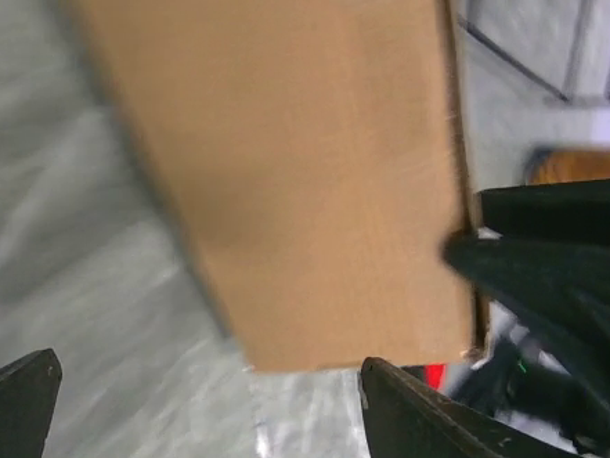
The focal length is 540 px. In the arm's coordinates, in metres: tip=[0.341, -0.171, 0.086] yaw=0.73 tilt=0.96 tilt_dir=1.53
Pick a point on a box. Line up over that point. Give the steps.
Box: pixel (287, 94)
Going straight down, the gripper lands at: (70, 312)
Gap right in the image ≈ 0.037 m
Gap up in the image ≈ 0.074 m
Image right, in the arm's axes = (cos(yaw), sin(yaw)) = (cos(0.73), sin(0.73)) = (0.745, 0.667)
Image up, in the arm's axes = (-sin(yaw), cos(yaw)) = (-0.667, 0.745)
Move = gap right × image right + gap up × image up = 0.037 × (0.745, 0.667) + 0.074 × (-0.667, 0.745) = (-0.022, 0.080) m
Goal = tip + move = (0.341, -0.171) + (-0.022, 0.080) = (0.319, -0.091) m
Distance to move = √((-0.022)² + 0.080²) = 0.083 m
Already lined up (within 0.02 m)? 0.083 ≥ 0.02, so no
